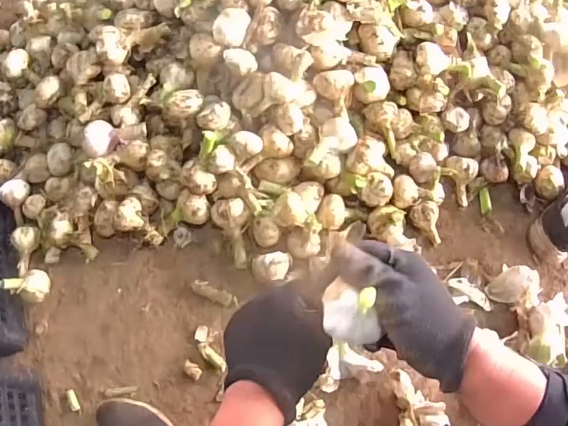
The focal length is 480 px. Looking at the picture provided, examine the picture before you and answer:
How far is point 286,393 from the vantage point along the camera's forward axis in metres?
0.33

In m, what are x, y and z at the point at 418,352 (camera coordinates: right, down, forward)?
(0.096, 0.096, 0.319)

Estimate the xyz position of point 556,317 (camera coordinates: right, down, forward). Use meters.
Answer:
(0.438, 0.146, 0.664)

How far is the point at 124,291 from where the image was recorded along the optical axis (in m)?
0.71

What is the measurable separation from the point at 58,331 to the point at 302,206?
1.420 ft

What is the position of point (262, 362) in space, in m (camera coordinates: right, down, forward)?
(-0.016, 0.112, 0.345)

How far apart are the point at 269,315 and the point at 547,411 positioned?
22.8cm

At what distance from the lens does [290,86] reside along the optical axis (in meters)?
0.68

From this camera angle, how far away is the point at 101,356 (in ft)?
2.20

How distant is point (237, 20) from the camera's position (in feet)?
2.18

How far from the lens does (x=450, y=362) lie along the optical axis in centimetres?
31.0

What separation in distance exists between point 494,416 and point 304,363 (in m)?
0.15

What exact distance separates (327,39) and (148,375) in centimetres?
57.2

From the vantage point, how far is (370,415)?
0.64 metres

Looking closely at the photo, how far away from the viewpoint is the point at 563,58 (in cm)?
74.2

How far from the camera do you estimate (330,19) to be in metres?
0.65

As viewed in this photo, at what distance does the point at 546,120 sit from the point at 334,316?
580 millimetres
